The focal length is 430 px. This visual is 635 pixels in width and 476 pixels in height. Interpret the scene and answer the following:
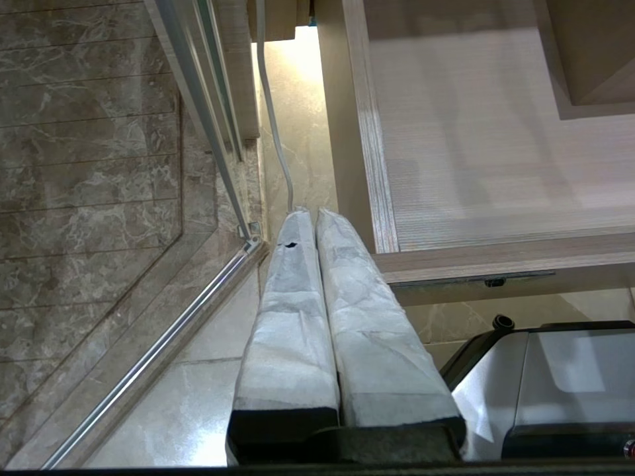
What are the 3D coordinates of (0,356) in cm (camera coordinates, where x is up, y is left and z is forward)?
(-16.7, 44.7, 55.5)

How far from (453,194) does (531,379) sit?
186 millimetres

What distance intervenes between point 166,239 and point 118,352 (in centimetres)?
17.5

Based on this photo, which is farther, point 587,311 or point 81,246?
point 587,311

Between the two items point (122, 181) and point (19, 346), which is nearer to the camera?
point (19, 346)

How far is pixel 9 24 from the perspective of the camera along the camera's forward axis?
70.0cm

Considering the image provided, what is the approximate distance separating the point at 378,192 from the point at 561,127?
0.879 ft

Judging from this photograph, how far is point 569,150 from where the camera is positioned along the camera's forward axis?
457 mm

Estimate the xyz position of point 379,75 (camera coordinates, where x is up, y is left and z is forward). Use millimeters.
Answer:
(170, -62, 461)

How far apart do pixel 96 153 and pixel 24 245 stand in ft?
0.59

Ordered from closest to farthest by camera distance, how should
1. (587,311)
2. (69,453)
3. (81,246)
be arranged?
(69,453) → (81,246) → (587,311)

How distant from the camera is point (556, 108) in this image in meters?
0.47

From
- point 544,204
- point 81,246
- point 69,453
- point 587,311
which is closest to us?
point 544,204

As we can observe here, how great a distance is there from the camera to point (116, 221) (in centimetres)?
62.8

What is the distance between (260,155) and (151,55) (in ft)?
0.88

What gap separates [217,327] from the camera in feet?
2.01

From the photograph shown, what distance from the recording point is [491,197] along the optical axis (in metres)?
0.44

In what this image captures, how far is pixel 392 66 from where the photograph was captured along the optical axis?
1.528 ft

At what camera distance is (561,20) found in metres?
0.47

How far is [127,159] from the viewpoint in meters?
0.66

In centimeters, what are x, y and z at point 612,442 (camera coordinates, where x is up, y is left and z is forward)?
(-18.1, -25.8, 40.4)

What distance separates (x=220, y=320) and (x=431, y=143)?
377mm
